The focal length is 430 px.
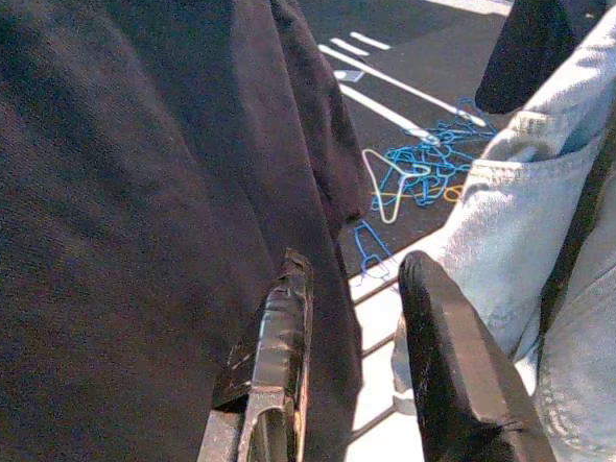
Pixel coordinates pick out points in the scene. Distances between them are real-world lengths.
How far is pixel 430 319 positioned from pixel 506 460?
0.083ft

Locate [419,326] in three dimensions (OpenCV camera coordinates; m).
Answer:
(0.022, 0.019, 0.083)

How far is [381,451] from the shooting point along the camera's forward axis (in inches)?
29.84

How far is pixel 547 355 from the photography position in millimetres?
222

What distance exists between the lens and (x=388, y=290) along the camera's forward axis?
0.956 meters

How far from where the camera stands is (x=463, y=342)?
2.79 inches

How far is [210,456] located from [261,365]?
0.58 inches

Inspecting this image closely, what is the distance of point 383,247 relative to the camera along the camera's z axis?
1.042 m

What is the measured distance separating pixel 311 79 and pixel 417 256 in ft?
0.924

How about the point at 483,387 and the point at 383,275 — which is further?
the point at 383,275

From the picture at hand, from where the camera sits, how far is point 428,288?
8.4cm

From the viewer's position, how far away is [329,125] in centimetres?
37.3

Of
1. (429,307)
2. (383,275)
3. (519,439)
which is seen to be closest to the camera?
(519,439)

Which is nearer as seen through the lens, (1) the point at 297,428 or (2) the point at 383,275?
(1) the point at 297,428

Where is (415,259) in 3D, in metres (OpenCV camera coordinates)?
(0.025, 0.007, 0.099)

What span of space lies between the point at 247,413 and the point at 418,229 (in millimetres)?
1052

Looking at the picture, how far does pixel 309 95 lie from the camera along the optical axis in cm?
34.9

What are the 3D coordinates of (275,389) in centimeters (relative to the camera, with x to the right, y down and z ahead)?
(-0.5, 2.5, 6.5)

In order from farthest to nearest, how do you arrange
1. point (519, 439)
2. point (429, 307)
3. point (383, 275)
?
point (383, 275) > point (429, 307) > point (519, 439)

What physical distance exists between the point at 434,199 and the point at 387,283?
1.047ft

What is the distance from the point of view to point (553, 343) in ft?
0.735

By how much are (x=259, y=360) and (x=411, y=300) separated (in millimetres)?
37
